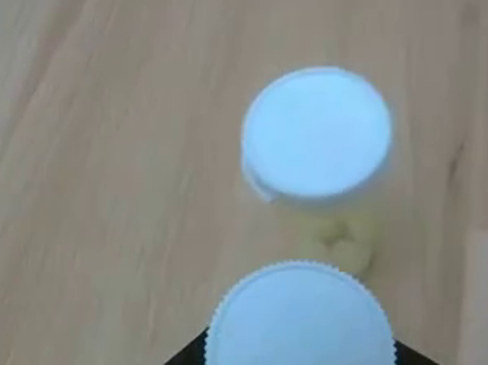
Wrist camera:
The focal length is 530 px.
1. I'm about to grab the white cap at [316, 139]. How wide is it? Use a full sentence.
A grasp on the white cap at [316, 139] requires a jaw opening of about 2.6 centimeters.
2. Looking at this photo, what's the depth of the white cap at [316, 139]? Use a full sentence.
From the viewpoint of this photo, the white cap at [316, 139] is 9.1 centimeters away.
